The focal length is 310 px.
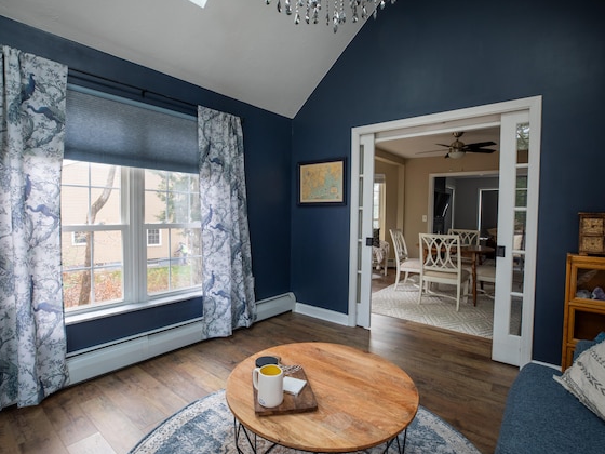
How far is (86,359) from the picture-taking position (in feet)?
7.36

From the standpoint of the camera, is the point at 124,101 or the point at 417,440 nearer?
the point at 417,440

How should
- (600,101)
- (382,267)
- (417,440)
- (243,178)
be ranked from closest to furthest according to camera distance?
1. (417,440)
2. (600,101)
3. (243,178)
4. (382,267)

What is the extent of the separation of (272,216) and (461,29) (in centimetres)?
258

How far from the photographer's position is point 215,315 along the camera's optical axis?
302 cm

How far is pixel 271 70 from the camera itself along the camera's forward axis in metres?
3.20

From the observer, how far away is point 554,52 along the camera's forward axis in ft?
7.84

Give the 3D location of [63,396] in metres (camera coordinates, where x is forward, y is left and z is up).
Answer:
(2.05, 1.62, -1.14)

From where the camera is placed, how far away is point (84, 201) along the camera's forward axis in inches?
93.6

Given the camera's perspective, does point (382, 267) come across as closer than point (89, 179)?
No

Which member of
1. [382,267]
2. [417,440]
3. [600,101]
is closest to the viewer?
[417,440]

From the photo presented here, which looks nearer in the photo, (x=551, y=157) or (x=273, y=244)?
(x=551, y=157)

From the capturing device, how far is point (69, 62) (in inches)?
85.6

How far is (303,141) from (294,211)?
2.89ft

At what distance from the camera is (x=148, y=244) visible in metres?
2.73

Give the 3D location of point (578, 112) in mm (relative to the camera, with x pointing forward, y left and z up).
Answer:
(2322, -1996, 825)

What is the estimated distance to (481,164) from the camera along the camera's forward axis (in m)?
6.55

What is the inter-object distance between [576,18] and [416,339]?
9.41 feet

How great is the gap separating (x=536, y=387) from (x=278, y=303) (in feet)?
8.87

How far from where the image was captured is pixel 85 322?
2.27 m

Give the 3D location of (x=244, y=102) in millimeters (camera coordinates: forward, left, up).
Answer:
(3391, 636, 1361)

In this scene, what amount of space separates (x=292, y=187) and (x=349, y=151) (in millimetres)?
912

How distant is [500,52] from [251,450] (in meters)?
3.35
